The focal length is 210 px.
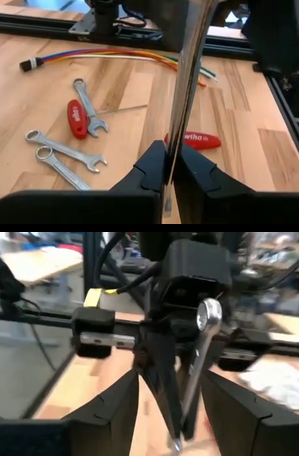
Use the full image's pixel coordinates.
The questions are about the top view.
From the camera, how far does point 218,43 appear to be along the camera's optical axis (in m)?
0.514

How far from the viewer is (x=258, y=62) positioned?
47.9 centimetres

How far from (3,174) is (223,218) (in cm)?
29.4

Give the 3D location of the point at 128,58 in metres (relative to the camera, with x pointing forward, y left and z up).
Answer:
(0.469, 0.046, 0.119)

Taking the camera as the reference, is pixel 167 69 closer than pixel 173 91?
No

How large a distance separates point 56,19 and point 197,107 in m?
0.451

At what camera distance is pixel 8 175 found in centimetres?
25.6

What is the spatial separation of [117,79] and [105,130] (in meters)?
0.131

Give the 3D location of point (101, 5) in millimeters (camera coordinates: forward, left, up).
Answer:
(458, 103, 232)

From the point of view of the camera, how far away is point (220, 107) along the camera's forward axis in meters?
0.372

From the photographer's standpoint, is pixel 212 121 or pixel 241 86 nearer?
pixel 212 121

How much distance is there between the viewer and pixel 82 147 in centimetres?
29.3

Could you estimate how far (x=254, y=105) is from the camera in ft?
1.244

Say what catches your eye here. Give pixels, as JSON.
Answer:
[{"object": "slim silver wrench", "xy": [188, 72]}]

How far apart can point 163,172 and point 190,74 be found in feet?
0.115

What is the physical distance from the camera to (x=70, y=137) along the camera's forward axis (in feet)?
0.997

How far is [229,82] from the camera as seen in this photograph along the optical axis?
0.427 m
